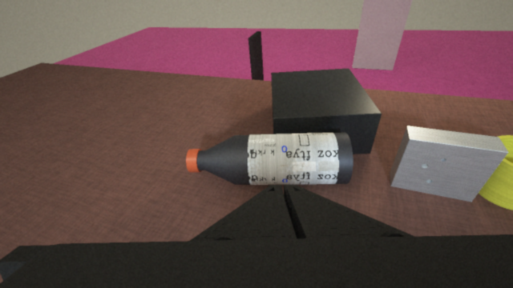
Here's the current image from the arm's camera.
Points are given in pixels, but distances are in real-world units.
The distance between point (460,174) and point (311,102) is 185 millimeters.
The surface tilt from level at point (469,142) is 1°.
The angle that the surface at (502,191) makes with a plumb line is 3°.
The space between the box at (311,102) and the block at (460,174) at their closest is 39 millimeters.
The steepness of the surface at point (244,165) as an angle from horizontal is 60°.
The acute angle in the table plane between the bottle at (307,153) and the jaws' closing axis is 4°.
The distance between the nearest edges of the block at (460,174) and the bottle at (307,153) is 55 millimeters.
